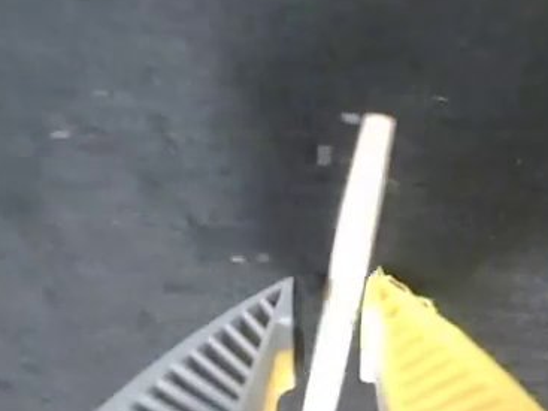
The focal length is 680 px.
Seen from the camera, of point 385,168 and point 163,342 the further one is point 163,342.
The single chopstick at pixel 353,198 is at a depth of 12.4 cm.
The distance from the camera to point 544,108 is 11.3 cm.
The segment joining point 544,108 and the single chopstick at pixel 353,198 has a length of 3.7 cm.
Relative to the camera, point 432,47 sits at a depth of 11.1 cm.
The estimated distance from point 448,6 to point 38,383 is 11.4 cm.
The distance separating point 385,168 and point 163,342 is roughly 6.0 cm.
